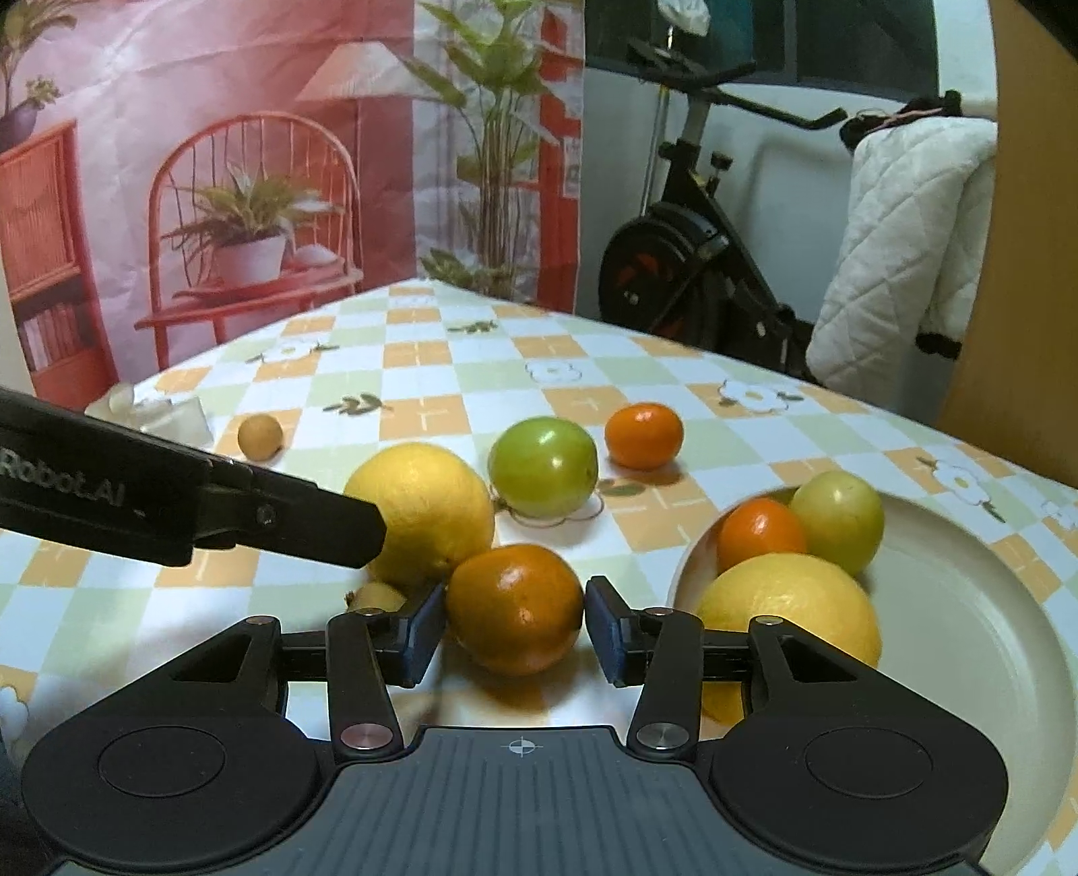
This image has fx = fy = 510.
Input: If I put my fingers on the left side of the lemon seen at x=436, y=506, from the camera's view, are they between the lemon and the small orange fruit seen at x=645, y=433?
Output: no
Input: Which has fewer pixel columns between it and the image's right edge: the lemon or the small orange fruit seen at x=645, y=433?
Output: the small orange fruit
Input: In a re-render with exponential distance fog, which would show weaker contrast, the small orange fruit seen at x=645, y=433 or the lemon?
Output: the small orange fruit
Input: With only the camera's flash lighting them and equally reflective surfaces, which should I tell someone will look brighter, the small orange fruit seen at x=645, y=433 or the lemon?
Output: the lemon
